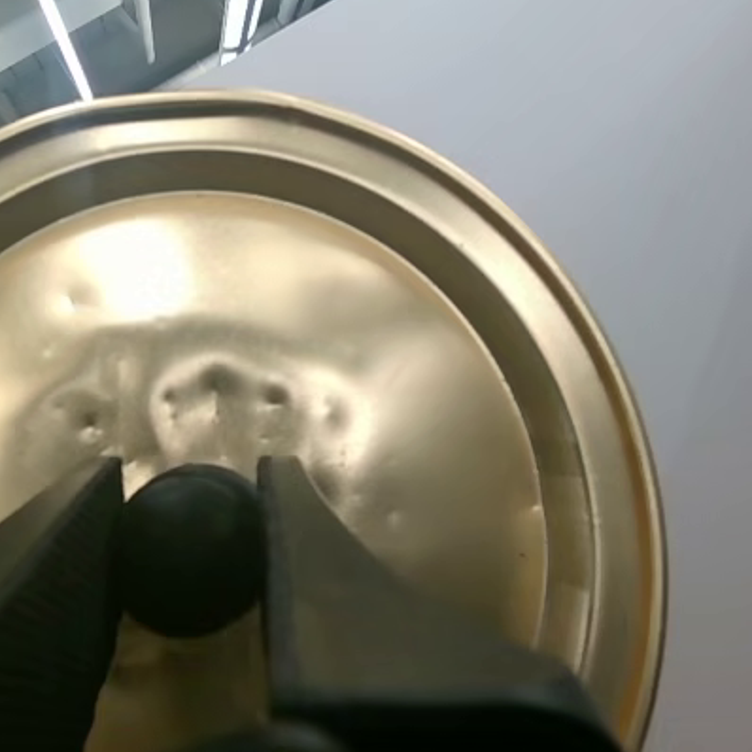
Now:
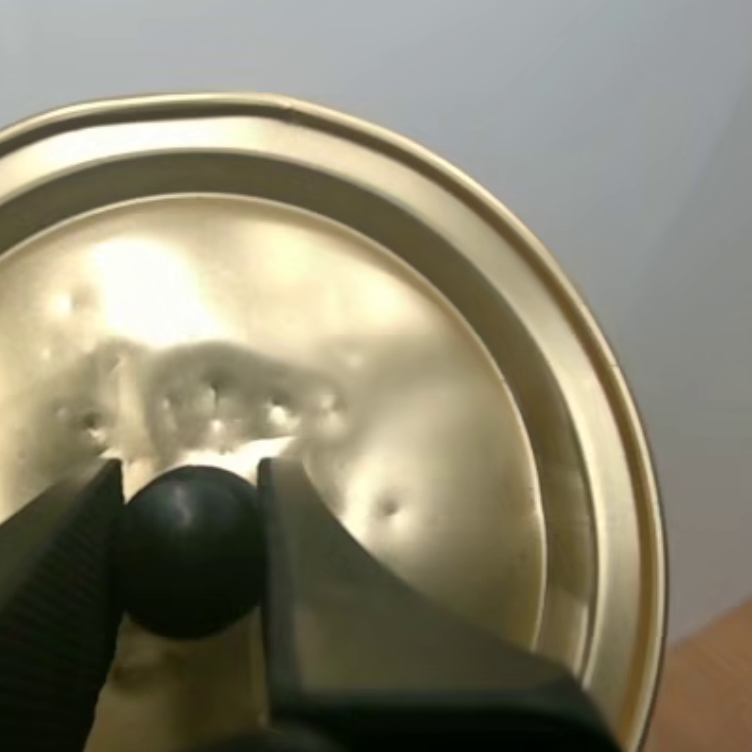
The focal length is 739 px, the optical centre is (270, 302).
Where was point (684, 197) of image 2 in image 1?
[701, 363]
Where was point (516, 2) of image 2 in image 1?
[523, 211]
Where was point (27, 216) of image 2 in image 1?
moved
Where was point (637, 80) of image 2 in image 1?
[639, 265]
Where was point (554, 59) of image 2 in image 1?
[562, 253]
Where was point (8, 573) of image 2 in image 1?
on the gripper
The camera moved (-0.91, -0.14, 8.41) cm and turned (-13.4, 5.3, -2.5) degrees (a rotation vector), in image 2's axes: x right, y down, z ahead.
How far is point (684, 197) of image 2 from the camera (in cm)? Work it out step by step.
Same point in image 1: (701, 363)
Lens distortion: small
With the camera's turn undone = (701, 363) rotated by (13.4, -5.3, 2.5) degrees = (616, 207)
Disparity in x = 616 - 684 = -68 px
Pixels from centre = 616 - 270 = 346 px
Depth = (focal length * move right - pixels from centre * move ahead) / disparity = (739 * (-0.91) - 346 * 8.41) / (-68) = (-672.49 - 2909.86) / (-68) = -3582.35 / (-68) = 52.7 cm
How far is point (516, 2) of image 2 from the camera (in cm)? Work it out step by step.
Same point in image 1: (523, 211)
Lens distortion: small
With the camera's turn undone = (523, 211) rotated by (13.4, -5.3, 2.5) degrees = (468, 42)
Disparity in x = 468 - 516 = -48 px
Pixels from centre = 468 - 270 = 198 px
Depth = (focal length * move right - pixels from centre * move ahead) / disparity = (739 * (-0.91) - 198 * 8.41) / (-48) = (-672.49 - 1665.18) / (-48) = -2337.67 / (-48) = 48.7 cm
